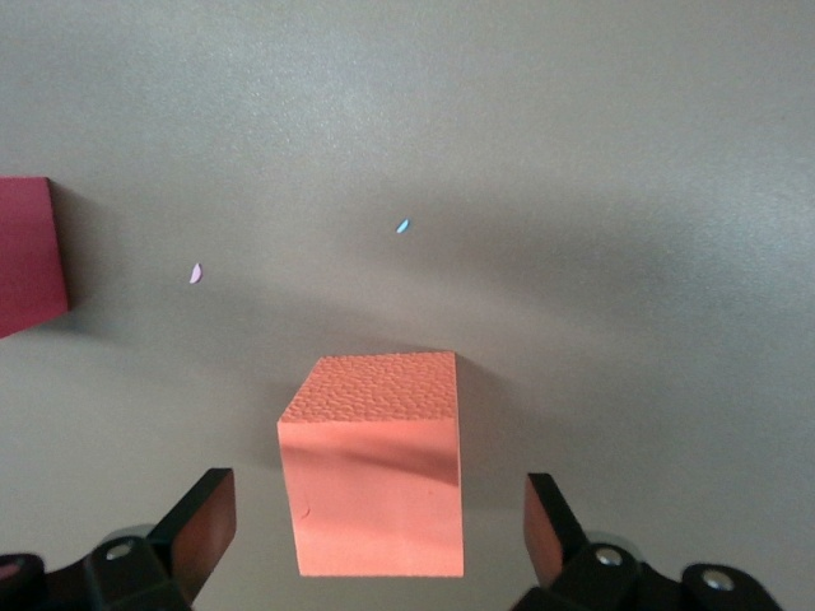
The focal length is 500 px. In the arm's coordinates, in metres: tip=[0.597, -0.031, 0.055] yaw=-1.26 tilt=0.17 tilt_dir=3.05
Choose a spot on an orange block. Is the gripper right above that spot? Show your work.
Orange block: at (371, 477)
Going straight down, the gripper lands at: (380, 496)
Gap right in the image ≈ -0.003 m
Gap up in the image ≈ 0.006 m
Image right, in the arm's axes = (cos(yaw), sin(yaw)) = (cos(-1.26), sin(-1.26)) = (0.306, -0.952)
Image up, in the arm's axes = (-sin(yaw), cos(yaw)) = (0.952, 0.306)
Move = gap right × image right + gap up × image up = -0.003 × (0.306, -0.952) + 0.006 × (0.952, 0.306) = (0.005, 0.005) m
New position = tip + move = (0.597, -0.031) + (0.005, 0.005) = (0.602, -0.026) m
Length of the move = √(0.005² + 0.005²) = 0.007 m
Lined up (within 0.02 m)? 0.007 < 0.02, so yes
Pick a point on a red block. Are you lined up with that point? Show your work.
Red block: at (28, 256)
Going straight down, the gripper lands at: (380, 496)
Gap right in the image ≈ -0.143 m
Gap up in the image ≈ 0.077 m
Image right, in the arm's axes = (cos(yaw), sin(yaw)) = (cos(-1.26), sin(-1.26)) = (0.306, -0.952)
Image up, in the arm's axes = (-sin(yaw), cos(yaw)) = (0.952, 0.306)
Move = gap right × image right + gap up × image up = -0.143 × (0.306, -0.952) + 0.077 × (0.952, 0.306) = (0.030, 0.160) m
New position = tip + move = (0.597, -0.031) + (0.030, 0.160) = (0.627, 0.129) m
Length of the move = √(0.030² + 0.160²) = 0.163 m
Lined up (within 0.02 m)? 0.163 ≥ 0.02, so no
